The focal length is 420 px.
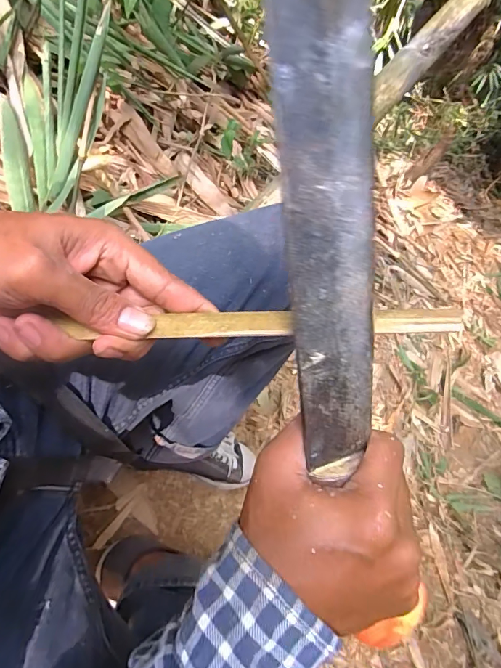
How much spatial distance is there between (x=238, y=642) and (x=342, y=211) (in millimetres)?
199

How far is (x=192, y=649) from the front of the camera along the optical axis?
8.32 inches

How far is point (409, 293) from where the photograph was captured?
168.2 centimetres

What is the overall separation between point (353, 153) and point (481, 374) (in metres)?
1.70

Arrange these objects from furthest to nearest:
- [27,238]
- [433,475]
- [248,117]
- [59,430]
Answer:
[248,117] > [433,475] > [59,430] > [27,238]

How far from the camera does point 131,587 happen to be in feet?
1.70

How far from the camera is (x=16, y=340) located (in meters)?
0.22

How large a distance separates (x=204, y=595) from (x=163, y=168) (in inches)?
34.83

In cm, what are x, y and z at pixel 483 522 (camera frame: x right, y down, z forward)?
(60.6, 48.0, 113.6)

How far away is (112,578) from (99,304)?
453 mm

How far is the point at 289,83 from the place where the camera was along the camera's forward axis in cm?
15.3

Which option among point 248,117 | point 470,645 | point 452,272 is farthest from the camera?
point 452,272

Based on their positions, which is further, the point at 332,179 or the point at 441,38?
the point at 441,38

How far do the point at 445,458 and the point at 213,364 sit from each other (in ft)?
3.53

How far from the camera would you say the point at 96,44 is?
0.53 m

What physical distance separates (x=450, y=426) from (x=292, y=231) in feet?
4.38

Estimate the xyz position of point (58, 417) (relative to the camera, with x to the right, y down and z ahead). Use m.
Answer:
(-0.160, 0.067, 0.370)

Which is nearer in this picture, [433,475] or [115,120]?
[115,120]

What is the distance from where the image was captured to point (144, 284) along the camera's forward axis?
22.9 centimetres

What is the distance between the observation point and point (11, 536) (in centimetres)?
34.1

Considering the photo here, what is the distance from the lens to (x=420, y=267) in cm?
174.0

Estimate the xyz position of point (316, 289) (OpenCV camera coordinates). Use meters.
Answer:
(0.030, -0.021, 0.190)
